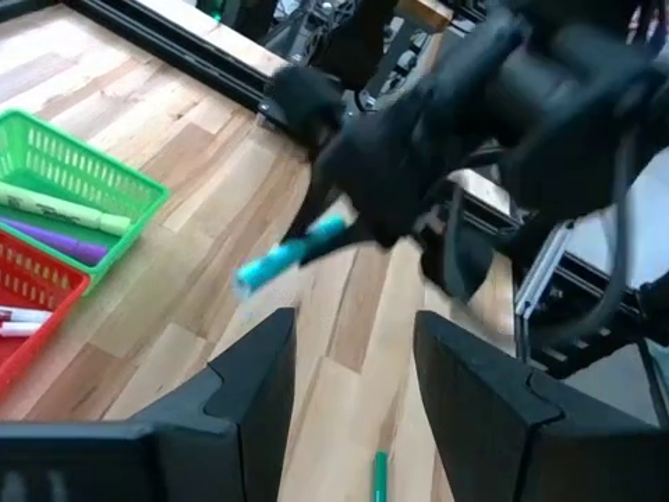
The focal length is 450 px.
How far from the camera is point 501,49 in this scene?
0.739 ft

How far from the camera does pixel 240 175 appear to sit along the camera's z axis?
53.5 centimetres

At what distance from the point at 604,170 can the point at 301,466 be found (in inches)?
11.49

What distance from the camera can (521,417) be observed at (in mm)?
62

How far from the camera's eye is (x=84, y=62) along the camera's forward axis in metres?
0.540

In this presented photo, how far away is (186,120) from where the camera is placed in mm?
554

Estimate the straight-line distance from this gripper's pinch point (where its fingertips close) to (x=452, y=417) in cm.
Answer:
3.1

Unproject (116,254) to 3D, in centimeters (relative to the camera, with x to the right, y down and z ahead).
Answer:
(-16.6, 0.3, 33.7)

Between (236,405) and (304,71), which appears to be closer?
(236,405)

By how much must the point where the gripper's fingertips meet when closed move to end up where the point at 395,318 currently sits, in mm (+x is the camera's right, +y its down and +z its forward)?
(59, 54, 386)

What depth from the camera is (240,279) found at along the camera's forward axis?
10.48 inches

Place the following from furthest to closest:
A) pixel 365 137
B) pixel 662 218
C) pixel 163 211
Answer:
pixel 662 218, pixel 163 211, pixel 365 137

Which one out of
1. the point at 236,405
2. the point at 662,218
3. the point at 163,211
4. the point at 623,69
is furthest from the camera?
the point at 662,218

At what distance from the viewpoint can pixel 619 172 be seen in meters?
0.213

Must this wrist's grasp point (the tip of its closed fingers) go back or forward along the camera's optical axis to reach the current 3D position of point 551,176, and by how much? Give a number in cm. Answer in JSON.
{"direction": "forward", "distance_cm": 9.8}

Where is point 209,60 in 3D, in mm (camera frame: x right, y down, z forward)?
(-179, -272, 641)

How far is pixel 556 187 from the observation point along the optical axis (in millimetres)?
213

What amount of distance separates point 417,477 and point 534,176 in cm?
29.4

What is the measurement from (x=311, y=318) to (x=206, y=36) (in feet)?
1.634

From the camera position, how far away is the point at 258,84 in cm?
64.8

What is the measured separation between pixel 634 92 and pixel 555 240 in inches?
17.71

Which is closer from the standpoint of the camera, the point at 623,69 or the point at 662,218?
the point at 623,69

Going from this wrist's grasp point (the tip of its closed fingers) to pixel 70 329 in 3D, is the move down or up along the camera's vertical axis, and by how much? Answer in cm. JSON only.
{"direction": "down", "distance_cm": 4.1}

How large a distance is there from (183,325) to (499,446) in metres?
0.353

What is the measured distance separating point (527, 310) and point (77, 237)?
53.0cm

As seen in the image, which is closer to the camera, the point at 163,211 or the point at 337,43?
the point at 163,211

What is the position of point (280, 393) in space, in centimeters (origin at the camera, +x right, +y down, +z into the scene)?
(-1.0, 2.6, 8.2)
